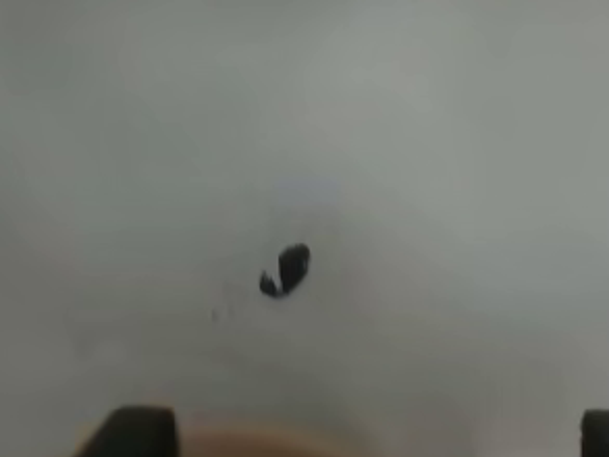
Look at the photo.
distance from camera to the spot at pixel (75, 79):
8.1in
distance from camera to the spot at pixel (404, 167):
7.4in
distance from camera to the spot at pixel (250, 397):
7.8in
